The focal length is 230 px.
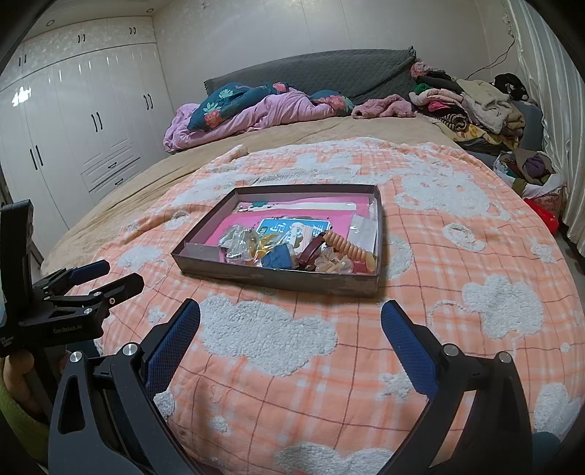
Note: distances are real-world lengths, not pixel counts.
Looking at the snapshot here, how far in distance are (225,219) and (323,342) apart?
323 mm

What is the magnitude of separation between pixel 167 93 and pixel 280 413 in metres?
3.392

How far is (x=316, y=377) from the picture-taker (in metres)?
0.188

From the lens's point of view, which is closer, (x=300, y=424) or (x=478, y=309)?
(x=300, y=424)

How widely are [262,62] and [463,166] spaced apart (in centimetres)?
225.4

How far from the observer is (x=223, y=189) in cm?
58.9

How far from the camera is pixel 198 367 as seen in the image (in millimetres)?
210

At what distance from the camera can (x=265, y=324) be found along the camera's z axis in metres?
0.250

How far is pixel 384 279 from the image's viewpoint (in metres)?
0.258

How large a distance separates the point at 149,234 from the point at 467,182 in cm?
79.1

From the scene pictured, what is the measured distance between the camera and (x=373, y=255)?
0.886 feet

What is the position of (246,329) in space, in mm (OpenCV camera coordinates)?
(-52, 106, 246)

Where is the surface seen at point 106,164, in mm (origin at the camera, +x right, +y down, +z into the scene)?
(-1908, -778, 1637)

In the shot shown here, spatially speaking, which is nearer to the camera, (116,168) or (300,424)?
(300,424)

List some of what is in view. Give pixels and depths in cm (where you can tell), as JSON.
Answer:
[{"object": "shallow dark cardboard box", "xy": [274, 280], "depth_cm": 27.1}, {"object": "grey headboard", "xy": [329, 73], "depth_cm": 159.0}, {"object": "orange spiral band", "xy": [351, 249]}, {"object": "pink duvet", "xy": [255, 113], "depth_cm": 141.0}, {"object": "small blue box", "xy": [279, 258], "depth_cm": 26.7}]

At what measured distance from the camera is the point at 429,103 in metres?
1.160

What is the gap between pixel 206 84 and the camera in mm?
1948

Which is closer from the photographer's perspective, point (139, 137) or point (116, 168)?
point (116, 168)
